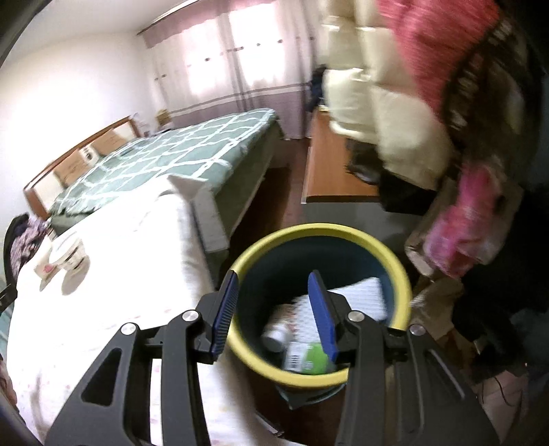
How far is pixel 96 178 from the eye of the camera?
4.873ft

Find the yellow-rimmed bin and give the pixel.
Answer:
(400, 274)

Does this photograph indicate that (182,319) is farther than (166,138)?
No

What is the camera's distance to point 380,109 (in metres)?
0.21

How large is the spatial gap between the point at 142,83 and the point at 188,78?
887mm

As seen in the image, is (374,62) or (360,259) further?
(360,259)

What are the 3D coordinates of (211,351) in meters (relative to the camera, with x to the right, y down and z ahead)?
(-0.021, 0.045, 0.063)

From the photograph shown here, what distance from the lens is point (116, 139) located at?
79.01 inches

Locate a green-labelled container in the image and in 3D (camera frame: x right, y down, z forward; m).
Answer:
(309, 357), at (0.050, 0.178, 0.239)

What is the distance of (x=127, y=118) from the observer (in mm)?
2262

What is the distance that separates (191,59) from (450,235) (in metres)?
3.43

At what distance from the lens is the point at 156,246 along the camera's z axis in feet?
0.91

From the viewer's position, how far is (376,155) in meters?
0.55

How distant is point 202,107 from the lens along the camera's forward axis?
8.693ft

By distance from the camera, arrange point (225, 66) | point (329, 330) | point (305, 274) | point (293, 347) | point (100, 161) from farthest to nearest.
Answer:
point (225, 66) → point (100, 161) → point (305, 274) → point (293, 347) → point (329, 330)

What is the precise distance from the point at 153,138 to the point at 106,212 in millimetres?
2477

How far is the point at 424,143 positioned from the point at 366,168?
0.45 m

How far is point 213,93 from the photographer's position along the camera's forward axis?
250.6 centimetres

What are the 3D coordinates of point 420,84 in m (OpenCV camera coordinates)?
(0.143, -0.135, 0.131)
